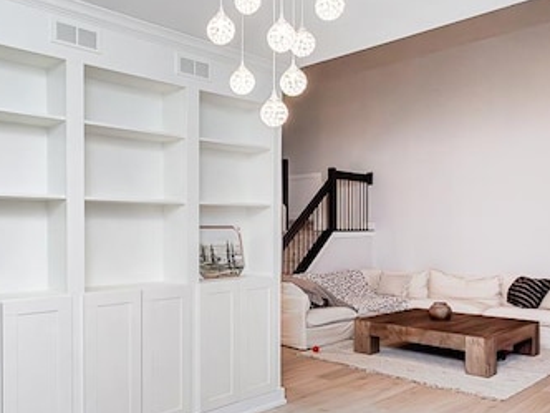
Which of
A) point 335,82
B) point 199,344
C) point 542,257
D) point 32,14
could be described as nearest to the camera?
point 32,14

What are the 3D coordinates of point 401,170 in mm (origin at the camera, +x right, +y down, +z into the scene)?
(1837, -520, 8140)

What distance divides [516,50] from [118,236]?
19.5ft

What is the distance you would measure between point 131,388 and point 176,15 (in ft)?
7.36

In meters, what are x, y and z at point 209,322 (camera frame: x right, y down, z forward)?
(-0.45, 0.79, 3.52)

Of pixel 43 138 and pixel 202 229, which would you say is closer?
pixel 43 138

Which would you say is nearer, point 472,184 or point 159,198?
point 159,198

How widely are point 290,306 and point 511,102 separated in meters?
3.99

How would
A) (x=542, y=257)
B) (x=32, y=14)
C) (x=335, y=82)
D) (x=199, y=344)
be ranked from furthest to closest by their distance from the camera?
(x=335, y=82) > (x=542, y=257) > (x=199, y=344) > (x=32, y=14)

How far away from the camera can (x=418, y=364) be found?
524cm

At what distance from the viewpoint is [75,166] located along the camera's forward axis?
2.88 m

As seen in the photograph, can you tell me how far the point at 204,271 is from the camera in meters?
3.71

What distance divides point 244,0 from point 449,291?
5.97m

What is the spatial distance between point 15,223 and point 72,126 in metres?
0.65

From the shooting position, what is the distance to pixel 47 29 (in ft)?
9.24

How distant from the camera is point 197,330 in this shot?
3441 millimetres

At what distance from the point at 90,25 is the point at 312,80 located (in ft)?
21.5

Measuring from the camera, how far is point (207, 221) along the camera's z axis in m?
3.98

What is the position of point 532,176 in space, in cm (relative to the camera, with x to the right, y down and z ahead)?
(316, -35, 700)

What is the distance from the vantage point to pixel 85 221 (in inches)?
125

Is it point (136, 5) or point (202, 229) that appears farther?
point (202, 229)

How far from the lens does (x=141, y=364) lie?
3.11 m

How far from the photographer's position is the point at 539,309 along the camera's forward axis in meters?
6.38
